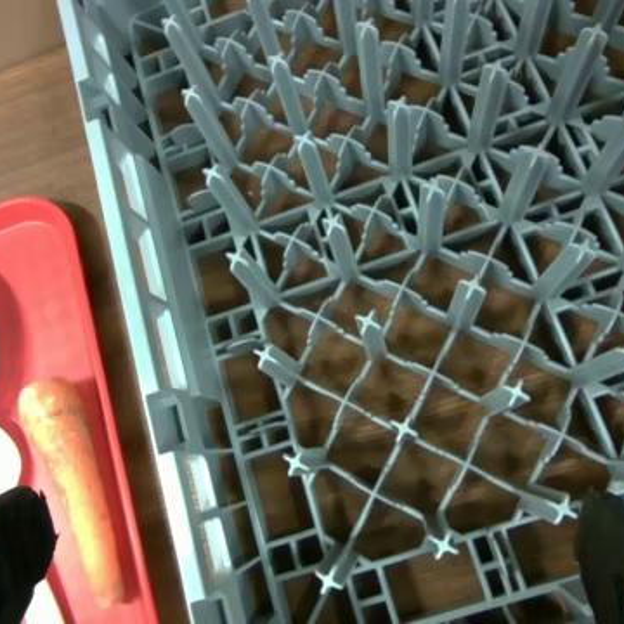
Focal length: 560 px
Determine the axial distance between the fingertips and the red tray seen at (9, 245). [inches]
About 12.9 inches

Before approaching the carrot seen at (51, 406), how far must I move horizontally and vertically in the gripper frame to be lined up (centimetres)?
Left: 16.1 centimetres, then down: 12.6 centimetres

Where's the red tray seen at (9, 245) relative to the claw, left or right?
Left

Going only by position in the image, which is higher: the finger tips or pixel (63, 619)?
The finger tips

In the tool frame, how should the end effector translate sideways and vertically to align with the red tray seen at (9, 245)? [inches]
Left: 8.9 inches, then down: 2.3 inches

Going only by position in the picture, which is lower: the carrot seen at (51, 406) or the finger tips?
The finger tips

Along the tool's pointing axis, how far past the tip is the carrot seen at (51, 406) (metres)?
About 0.218 metres

